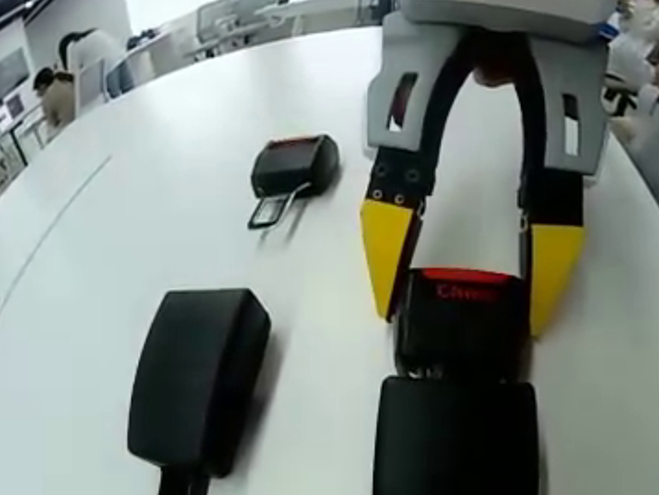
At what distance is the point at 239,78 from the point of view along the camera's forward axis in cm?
52.8

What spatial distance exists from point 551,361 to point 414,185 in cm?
9.3

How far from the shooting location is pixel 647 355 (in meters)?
0.128

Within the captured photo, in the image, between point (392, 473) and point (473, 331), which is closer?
point (392, 473)

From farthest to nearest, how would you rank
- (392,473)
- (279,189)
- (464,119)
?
(464,119) > (279,189) > (392,473)

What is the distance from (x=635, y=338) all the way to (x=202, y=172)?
321 mm

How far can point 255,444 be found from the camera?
5.55 inches

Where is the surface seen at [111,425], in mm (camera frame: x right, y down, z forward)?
(-116, 76, 163)

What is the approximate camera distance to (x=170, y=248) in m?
0.248

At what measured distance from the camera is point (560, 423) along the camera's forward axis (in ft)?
0.388

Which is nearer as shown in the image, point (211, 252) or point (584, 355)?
point (584, 355)

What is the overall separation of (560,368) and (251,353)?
5.06 inches

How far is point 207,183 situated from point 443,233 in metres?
0.188

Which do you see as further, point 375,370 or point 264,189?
point 264,189

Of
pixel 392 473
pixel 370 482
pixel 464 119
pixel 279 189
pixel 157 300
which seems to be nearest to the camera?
pixel 392 473

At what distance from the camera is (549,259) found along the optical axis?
138mm

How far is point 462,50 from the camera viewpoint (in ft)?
0.495

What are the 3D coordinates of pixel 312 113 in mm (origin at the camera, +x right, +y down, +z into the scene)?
(-21, -126, 357)

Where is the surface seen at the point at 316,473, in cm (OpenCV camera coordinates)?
(-0.8, 8.1, 12.7)

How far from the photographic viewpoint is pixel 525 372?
0.452ft

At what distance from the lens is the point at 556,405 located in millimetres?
124

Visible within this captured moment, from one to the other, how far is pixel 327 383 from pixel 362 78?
0.359 m
